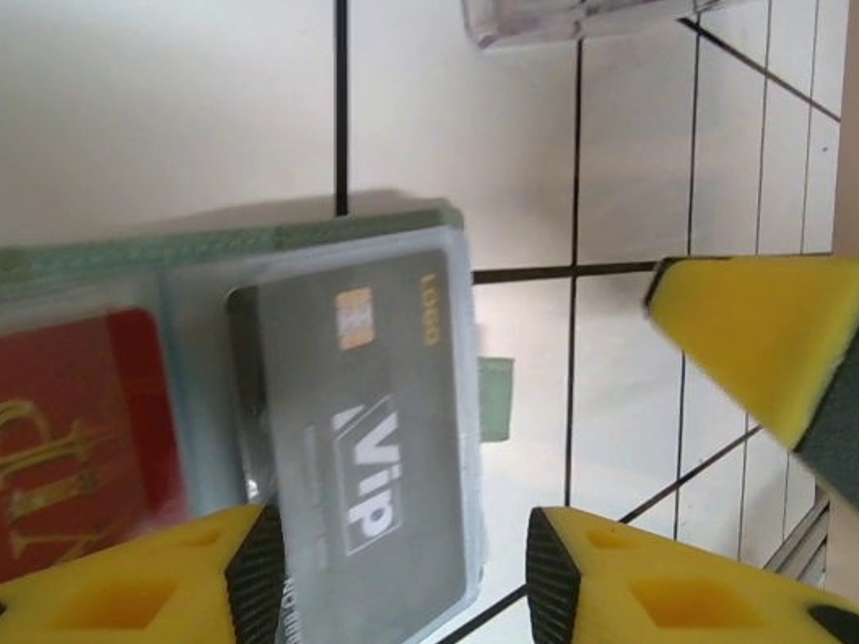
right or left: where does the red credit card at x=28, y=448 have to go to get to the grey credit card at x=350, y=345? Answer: right
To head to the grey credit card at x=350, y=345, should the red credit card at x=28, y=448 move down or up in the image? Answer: up
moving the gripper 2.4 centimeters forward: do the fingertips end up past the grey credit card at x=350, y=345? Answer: No
